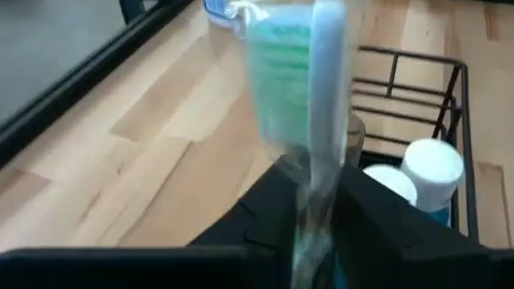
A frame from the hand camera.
the plastic-wrapped toothbrush at pixel <303, 70> lateral offset from jaws: 4 mm left
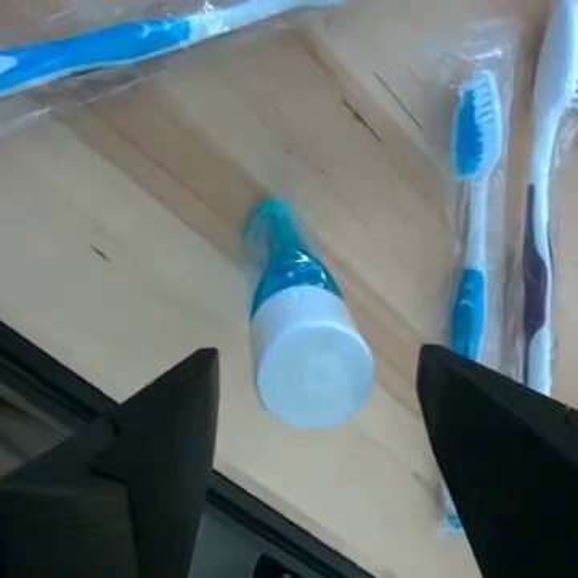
the white cap at pixel <299, 328> lateral offset from jaws: 7 mm left
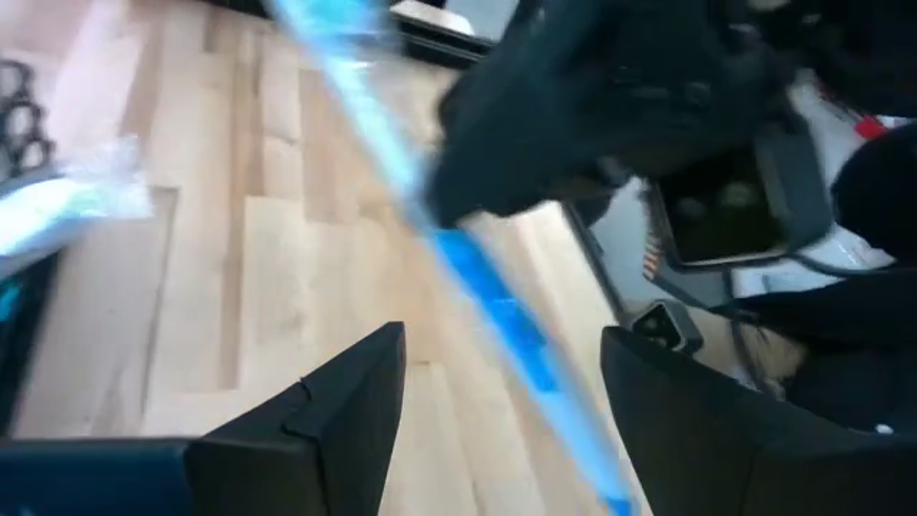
the toothbrush at pixel <487, 293> lateral offset from jaws: 4 mm left
